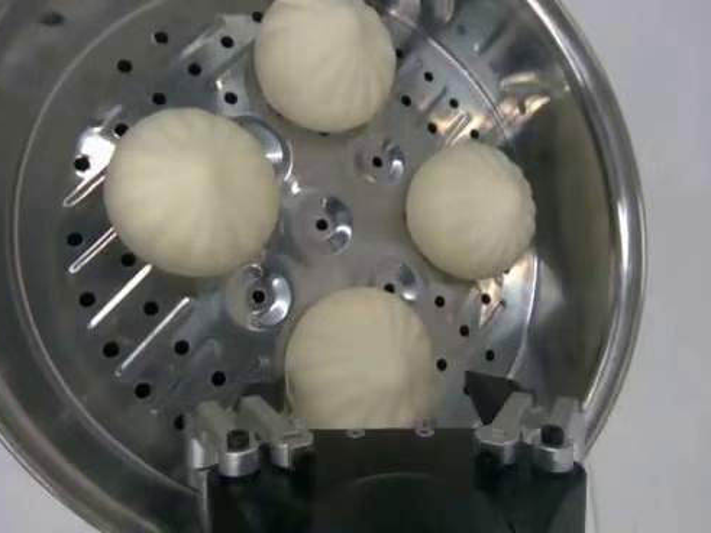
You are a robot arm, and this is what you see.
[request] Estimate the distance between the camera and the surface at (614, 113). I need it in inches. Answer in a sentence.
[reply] The surface at (614, 113) sits about 9.9in away.
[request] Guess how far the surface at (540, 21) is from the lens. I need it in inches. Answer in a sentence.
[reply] The depth is 9.9in.
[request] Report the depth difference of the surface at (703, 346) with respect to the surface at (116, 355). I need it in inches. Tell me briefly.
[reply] Roughly 6.2in farther from the camera.
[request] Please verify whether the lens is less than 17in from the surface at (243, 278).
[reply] yep
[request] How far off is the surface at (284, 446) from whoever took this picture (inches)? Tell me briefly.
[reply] Close to 5.7in.
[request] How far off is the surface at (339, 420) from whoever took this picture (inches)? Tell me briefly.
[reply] About 9.2in.
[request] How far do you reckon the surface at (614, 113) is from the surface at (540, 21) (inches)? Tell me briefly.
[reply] About 2.5in apart.
